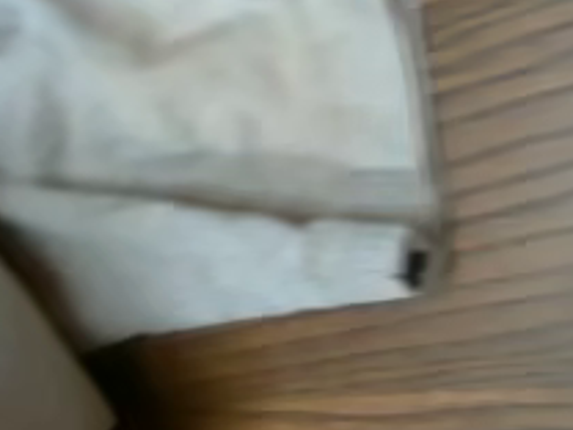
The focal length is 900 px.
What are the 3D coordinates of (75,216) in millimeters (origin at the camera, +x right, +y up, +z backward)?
(-74, -1, -322)

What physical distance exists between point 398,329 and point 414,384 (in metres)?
0.019

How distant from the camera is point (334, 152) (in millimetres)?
294

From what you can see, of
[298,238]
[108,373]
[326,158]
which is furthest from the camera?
[108,373]

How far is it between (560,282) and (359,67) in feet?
0.297

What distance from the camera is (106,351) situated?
0.360m

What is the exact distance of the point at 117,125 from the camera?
1.084ft

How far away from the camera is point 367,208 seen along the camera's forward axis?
29.0 centimetres

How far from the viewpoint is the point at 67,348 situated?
0.337 metres

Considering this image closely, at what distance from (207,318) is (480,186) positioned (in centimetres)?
10.5

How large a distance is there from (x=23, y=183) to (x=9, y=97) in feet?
0.107

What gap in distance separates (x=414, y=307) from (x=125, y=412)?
0.447ft

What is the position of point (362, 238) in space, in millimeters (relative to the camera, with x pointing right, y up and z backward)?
(23, -7, -261)

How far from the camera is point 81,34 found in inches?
12.72

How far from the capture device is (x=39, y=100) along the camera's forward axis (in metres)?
0.342

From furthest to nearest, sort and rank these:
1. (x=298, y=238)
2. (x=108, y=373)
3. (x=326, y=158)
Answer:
(x=108, y=373) > (x=326, y=158) > (x=298, y=238)

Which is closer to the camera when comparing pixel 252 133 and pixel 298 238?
pixel 298 238

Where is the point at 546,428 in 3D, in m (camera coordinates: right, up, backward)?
(0.080, -0.065, -0.267)

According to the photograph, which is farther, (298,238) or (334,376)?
(334,376)

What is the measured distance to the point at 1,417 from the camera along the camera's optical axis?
0.993ft

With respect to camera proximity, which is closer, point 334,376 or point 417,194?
point 417,194

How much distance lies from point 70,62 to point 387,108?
123 millimetres

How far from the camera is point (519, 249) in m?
0.265
